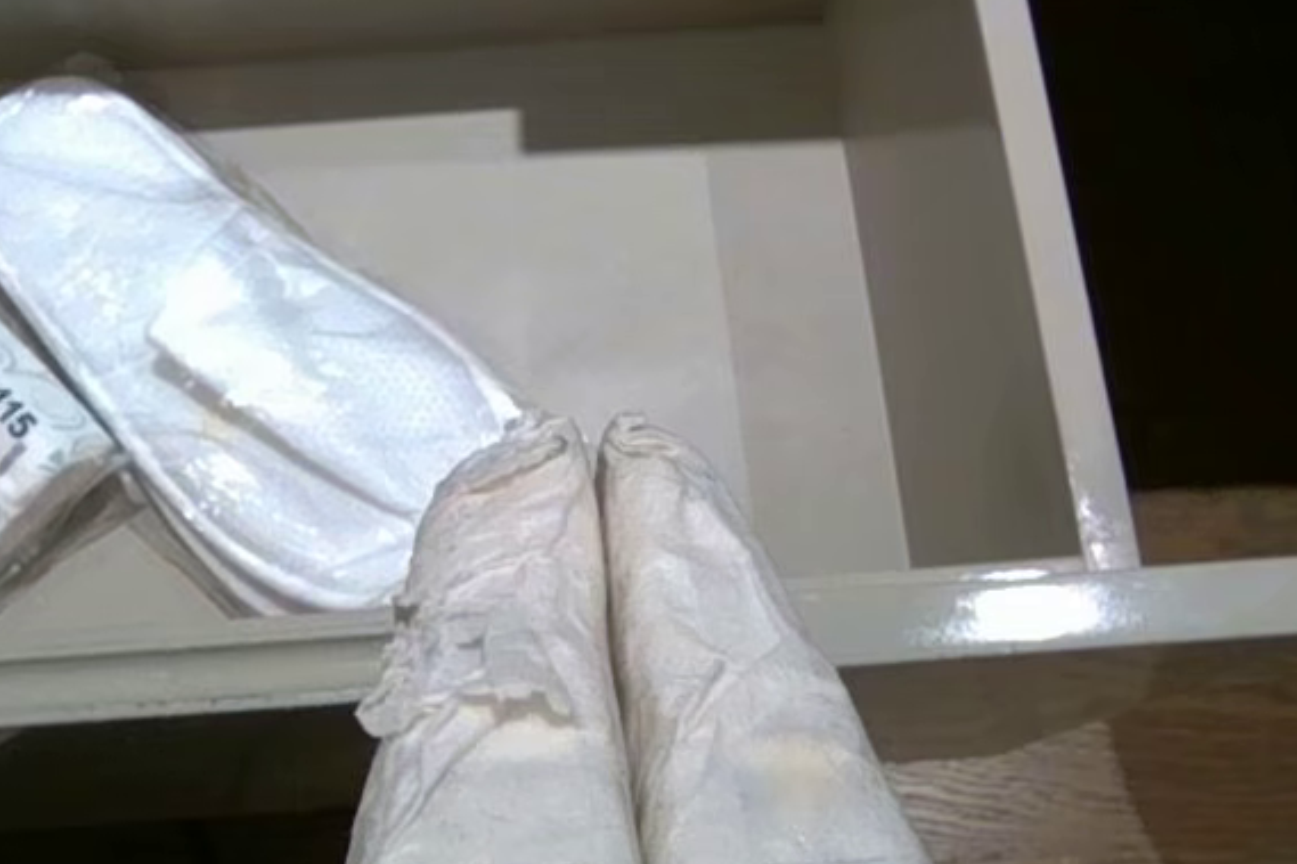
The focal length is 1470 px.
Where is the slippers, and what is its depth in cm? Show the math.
Position in the image: (208, 327)
Edge pixels: (118, 442), (286, 217)
Size in the image = √((286 - 118)² + (442 - 217)²) = 281 px
Real size ≈ 9.8 cm
Depth = focal length · real size / size in the image = 1470 · 9.8 / 281 = 51.3 cm
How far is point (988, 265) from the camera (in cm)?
42.3
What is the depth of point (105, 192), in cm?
52.3
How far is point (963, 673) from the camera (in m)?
0.372
